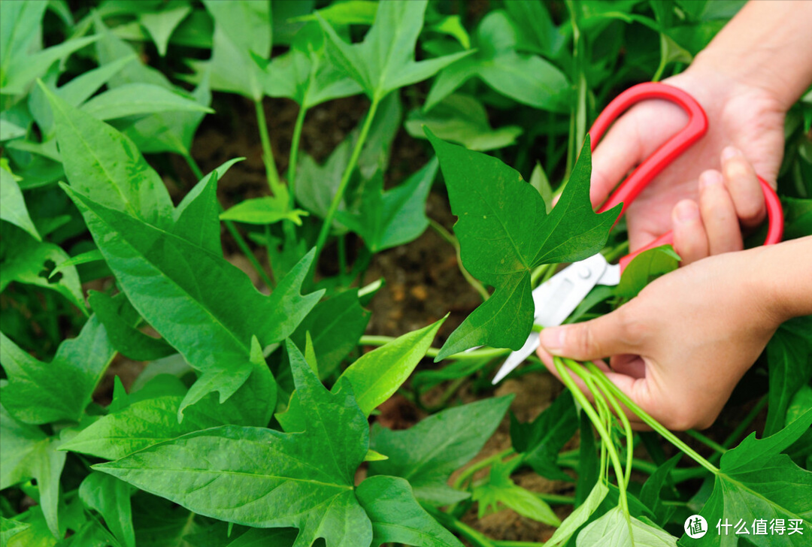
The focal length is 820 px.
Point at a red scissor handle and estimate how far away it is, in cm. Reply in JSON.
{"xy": [668, 157], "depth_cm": 43.8}
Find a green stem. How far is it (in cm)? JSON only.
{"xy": [346, 179], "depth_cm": 46.7}
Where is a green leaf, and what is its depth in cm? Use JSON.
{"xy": [270, 469], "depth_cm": 33.9}
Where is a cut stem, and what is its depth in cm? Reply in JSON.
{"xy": [651, 419], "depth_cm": 38.0}
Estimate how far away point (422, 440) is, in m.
0.409
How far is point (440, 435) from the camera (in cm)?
40.9
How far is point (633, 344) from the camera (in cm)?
39.2
